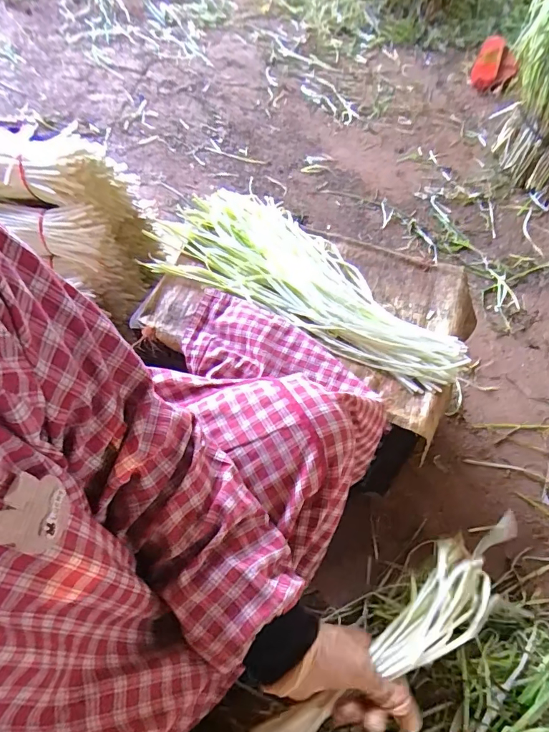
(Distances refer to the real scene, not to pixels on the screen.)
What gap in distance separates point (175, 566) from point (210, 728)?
0.368 m

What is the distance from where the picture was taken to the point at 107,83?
1593 mm

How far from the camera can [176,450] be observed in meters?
0.366

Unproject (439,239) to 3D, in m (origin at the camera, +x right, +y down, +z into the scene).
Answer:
(0.479, -0.360, 1.245)

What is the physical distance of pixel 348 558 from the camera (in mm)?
754

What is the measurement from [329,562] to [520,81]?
1581mm

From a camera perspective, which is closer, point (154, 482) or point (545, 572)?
point (154, 482)

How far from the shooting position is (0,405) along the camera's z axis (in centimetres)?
22.6

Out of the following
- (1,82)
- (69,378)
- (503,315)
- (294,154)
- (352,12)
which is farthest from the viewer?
(352,12)

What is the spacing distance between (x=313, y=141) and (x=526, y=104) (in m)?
0.653

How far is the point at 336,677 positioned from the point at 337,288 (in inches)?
20.27

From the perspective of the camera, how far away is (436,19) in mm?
2048

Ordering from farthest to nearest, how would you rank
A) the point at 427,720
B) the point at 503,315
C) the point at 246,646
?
1. the point at 503,315
2. the point at 427,720
3. the point at 246,646

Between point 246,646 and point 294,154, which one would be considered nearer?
point 246,646

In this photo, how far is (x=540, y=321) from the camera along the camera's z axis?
3.526ft

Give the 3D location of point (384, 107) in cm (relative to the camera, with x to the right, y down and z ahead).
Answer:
(41.8, -95.8, 166.8)

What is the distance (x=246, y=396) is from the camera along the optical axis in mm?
437

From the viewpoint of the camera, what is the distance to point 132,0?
1854 millimetres

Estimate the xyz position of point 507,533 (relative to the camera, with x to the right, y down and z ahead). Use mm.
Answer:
(289, 208, 503)

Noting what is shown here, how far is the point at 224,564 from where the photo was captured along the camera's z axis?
1.139 ft

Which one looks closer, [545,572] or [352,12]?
[545,572]

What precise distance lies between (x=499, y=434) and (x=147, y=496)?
2.614ft

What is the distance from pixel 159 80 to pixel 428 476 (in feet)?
5.349
